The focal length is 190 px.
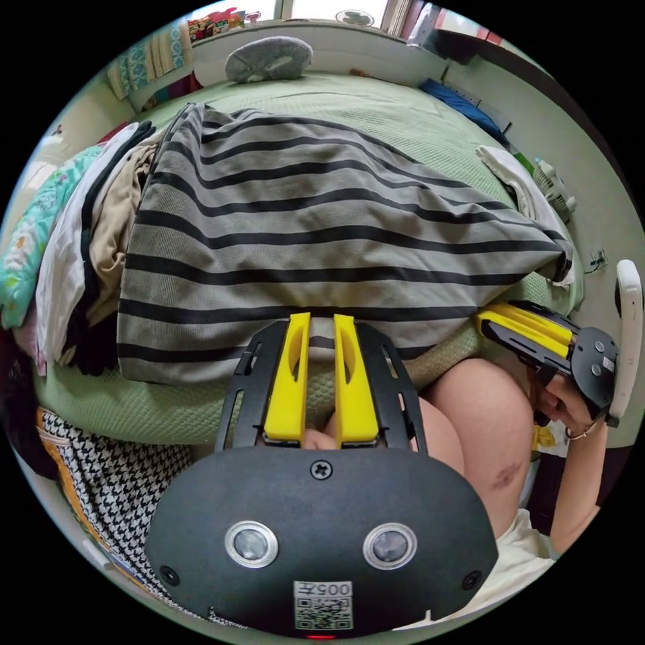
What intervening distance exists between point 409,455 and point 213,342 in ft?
0.525

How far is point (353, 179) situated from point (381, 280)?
4.02 inches

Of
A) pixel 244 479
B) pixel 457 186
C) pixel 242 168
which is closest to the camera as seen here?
pixel 244 479

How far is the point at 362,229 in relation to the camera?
15.5 centimetres

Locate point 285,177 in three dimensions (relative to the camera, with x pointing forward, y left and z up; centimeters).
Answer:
(14.7, 3.8, 14.6)

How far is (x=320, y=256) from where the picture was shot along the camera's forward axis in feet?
0.520

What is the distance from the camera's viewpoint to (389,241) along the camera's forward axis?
0.162 meters

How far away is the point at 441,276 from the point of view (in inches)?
6.87

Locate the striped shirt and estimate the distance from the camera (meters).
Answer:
(316, 242), 0.156 meters

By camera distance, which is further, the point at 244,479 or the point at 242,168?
the point at 242,168

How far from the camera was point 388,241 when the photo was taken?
162mm

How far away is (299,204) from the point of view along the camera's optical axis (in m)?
0.152

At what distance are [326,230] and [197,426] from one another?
0.243 meters

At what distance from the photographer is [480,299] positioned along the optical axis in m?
0.175

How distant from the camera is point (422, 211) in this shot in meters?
0.165

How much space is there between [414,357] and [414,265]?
0.092m

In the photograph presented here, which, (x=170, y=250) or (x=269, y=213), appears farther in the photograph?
(x=269, y=213)

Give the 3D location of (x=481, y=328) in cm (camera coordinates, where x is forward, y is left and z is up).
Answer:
(17.5, -18.4, -0.2)

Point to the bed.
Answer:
(403,114)
